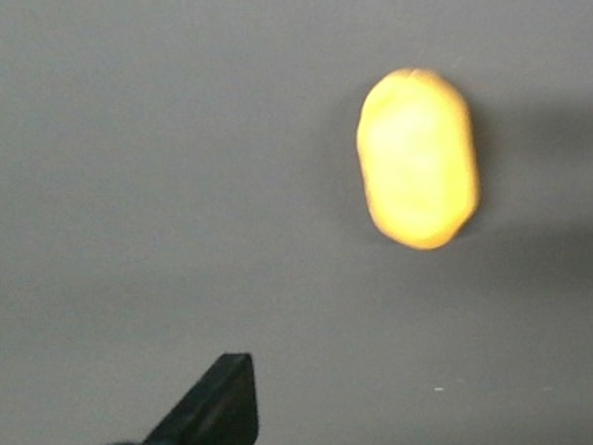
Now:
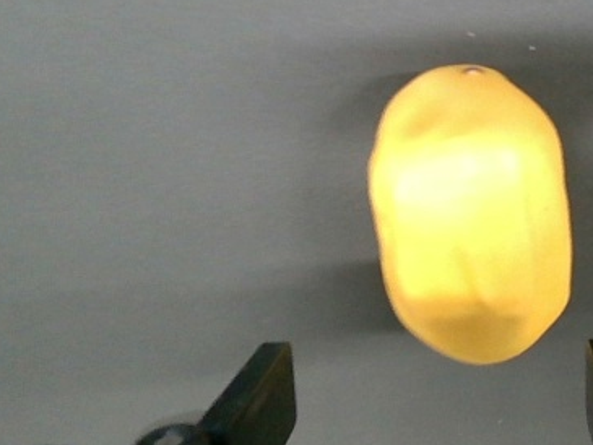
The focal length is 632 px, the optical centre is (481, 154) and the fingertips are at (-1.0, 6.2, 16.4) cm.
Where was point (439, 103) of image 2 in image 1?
[395, 88]
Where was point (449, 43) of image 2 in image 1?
[407, 58]
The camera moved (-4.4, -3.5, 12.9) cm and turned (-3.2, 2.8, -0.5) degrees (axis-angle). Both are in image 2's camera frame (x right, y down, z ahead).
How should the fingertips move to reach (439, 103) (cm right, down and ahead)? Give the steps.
Same point in image 1: (395, 88)
Lens distortion: small
Corrected for the turn = (395, 88) rotated by (3.2, -2.8, 0.5) degrees = (363, 50)
Parallax in x = 363 − 439 = -76 px
Pixels from centre = 363 − 481 = -118 px
Depth = (focal length × move right − pixels from centre × move ahead) / parallax = (632 × (-4.4) − (-118) × 12.9) / (-76) = (-2780.8 − (-1522.2)) / (-76) = -1258.6 / (-76) = 16.6 cm
Right of the camera = (x − centre x) × depth / focal length = (439 − 481) × 16.6 / 632 = -1.1 cm
Down from the camera = (y − centre y) × depth / focal length = (103 − 154) × 16.6 / 632 = -1.3 cm
Offset = (right, down, depth) − fingertips = (-1.1, -1.3, 16.6) − (-1.0, 6.2, 16.4) = (-0.1, -7.5, 0.2) cm
Would the fingertips close on that exact spot? no
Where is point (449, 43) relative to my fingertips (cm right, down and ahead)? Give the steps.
Same point in image 1: (407, 58)
Lens distortion: small
Corrected for the turn = (407, 58) rotated by (3.2, -2.8, 0.5) degrees = (376, 20)
Parallax in x = 376 − 449 = -73 px
Pixels from centre = 376 − 481 = -105 px
Depth = (focal length × move right − pixels from centre × move ahead) / parallax = (632 × (-4.4) − (-105) × 12.9) / (-73) = (-2780.8 − (-1354.5)) / (-73) = -1426.3 / (-73) = 19.5 cm
Right of the camera = (x − centre x) × depth / focal length = (449 − 481) × 19.5 / 632 = -1.0 cm
Down from the camera = (y − centre y) × depth / focal length = (43 − 154) × 19.5 / 632 = -3.4 cm
Offset = (right, down, depth) − fingertips = (-1.0, -3.4, 19.5) − (-1.0, 6.2, 16.4) = (0.0, -9.6, 3.1) cm
Would the fingertips close on that exact spot? no
